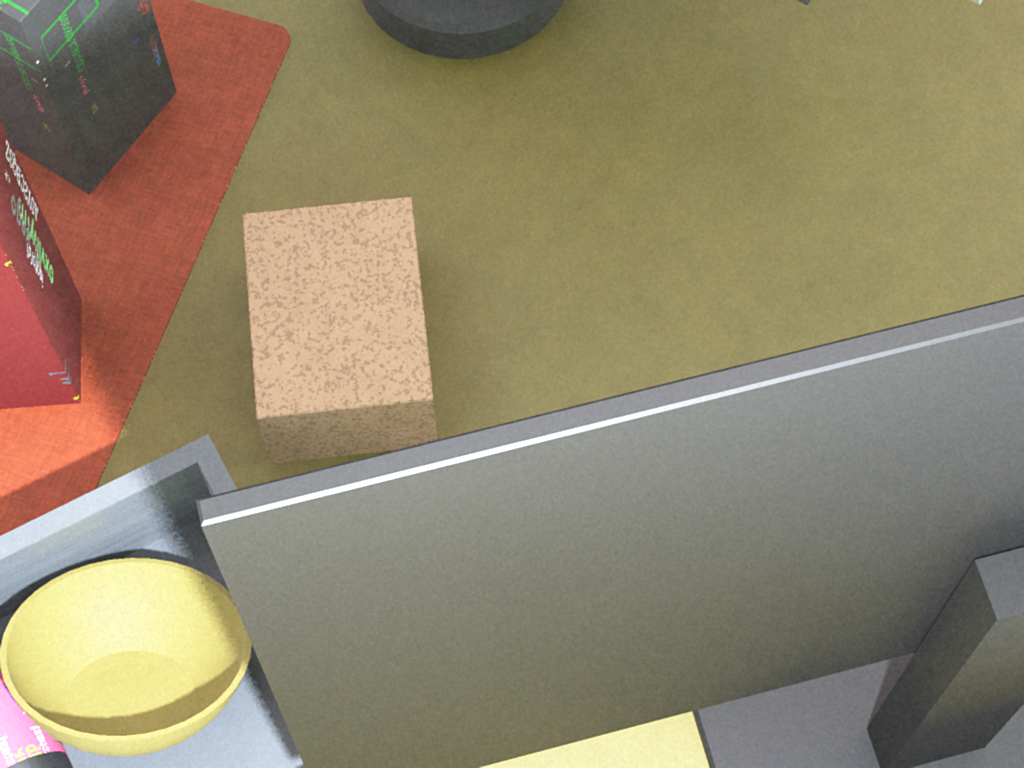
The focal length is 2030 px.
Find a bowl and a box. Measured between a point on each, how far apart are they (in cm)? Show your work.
Bowl: pixel (125, 655), depth ≈ 105.3 cm
Box: pixel (338, 330), depth ≈ 107.0 cm
Difference across the image ≈ 20.1 cm
Depth difference = 107.0 − 105.3 = 1.7 cm
Total distance = √(difference across the image² + depth difference²) = √(20.1² + 1.7²) = 20.2 cm
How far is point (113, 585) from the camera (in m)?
1.05
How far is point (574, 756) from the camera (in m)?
1.04
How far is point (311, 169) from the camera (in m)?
1.18
